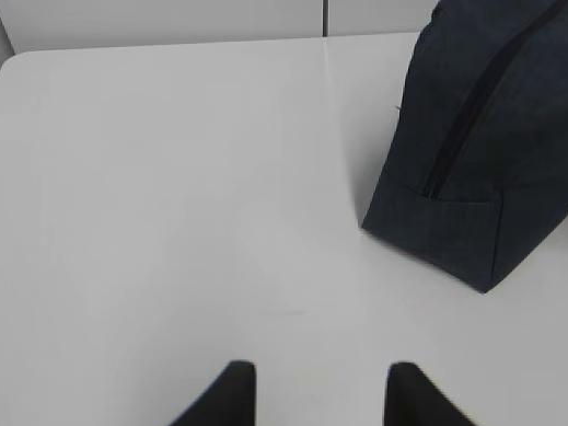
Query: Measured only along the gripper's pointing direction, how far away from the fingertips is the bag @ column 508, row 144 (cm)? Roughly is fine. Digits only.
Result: 25
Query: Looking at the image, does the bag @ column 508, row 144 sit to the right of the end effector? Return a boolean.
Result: True
